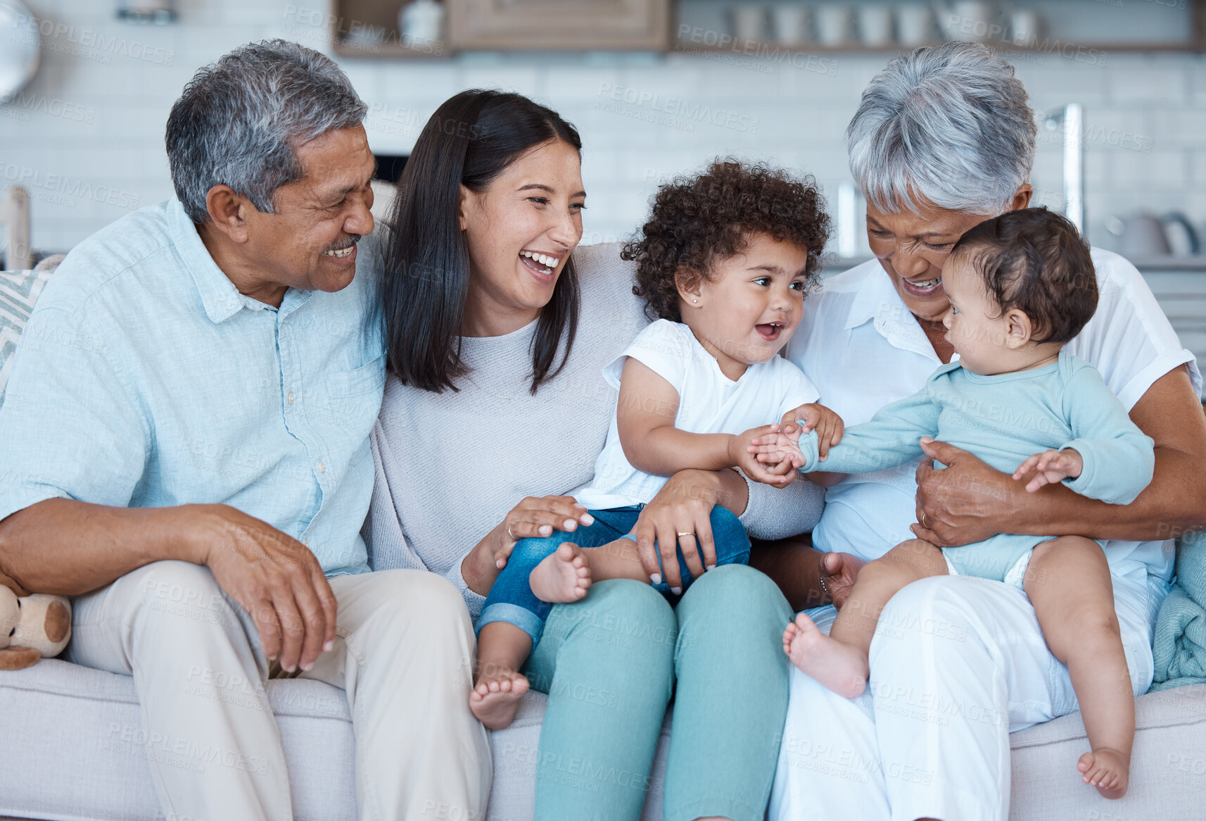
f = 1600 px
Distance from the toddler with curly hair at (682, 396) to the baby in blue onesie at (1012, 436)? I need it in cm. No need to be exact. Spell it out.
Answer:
Thirty-two centimetres.
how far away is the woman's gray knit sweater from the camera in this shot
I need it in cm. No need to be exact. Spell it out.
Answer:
One hundred sixty-one centimetres.
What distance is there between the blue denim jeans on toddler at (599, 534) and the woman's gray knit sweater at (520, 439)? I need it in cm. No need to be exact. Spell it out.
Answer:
Fourteen centimetres.
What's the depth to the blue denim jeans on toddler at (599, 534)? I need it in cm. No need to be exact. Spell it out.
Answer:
One hundred fifty-four centimetres.
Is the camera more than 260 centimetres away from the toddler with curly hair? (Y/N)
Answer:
N.
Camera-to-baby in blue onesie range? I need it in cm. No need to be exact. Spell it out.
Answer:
One hundred forty-two centimetres.
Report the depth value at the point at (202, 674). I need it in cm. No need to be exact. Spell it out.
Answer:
One hundred twenty-eight centimetres.
